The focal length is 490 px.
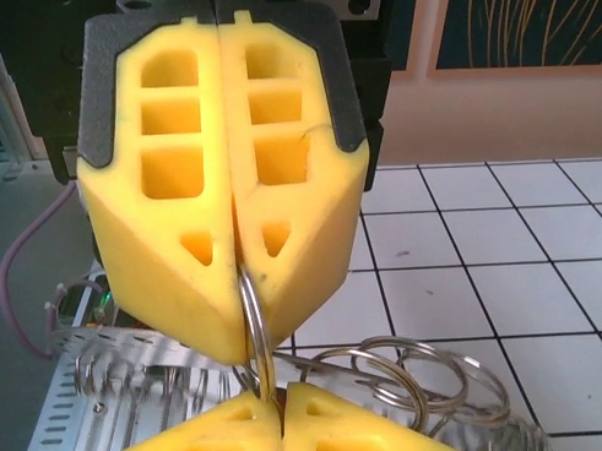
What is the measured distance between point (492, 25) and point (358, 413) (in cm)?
71.2

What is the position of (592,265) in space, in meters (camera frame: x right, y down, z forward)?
(0.328, 0.045, 0.561)

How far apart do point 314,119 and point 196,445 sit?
0.189 ft

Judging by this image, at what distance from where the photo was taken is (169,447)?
0.219ft

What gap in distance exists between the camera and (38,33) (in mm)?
110

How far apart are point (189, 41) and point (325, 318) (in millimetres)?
427

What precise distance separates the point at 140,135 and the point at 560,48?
76.7 centimetres

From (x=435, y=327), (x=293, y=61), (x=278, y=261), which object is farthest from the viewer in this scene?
(x=435, y=327)

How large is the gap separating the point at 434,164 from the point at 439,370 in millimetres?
354

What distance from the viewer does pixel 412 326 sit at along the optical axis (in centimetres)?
49.1

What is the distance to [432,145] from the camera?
773mm

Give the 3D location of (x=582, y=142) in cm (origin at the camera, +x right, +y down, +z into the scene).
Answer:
(44.7, -13.1, 79.4)

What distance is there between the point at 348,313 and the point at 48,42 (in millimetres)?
429

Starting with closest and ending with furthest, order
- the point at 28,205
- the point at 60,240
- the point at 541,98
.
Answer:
1. the point at 60,240
2. the point at 28,205
3. the point at 541,98

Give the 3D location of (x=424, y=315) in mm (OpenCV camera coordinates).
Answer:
(126, 93, 502)

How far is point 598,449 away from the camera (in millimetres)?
399

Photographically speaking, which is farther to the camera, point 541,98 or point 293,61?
point 541,98

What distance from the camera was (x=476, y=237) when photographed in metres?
0.596

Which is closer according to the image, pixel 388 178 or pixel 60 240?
pixel 60 240

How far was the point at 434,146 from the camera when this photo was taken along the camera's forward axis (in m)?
0.773

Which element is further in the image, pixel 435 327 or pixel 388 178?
pixel 388 178

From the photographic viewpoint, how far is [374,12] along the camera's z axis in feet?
0.440

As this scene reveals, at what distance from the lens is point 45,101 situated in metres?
0.122
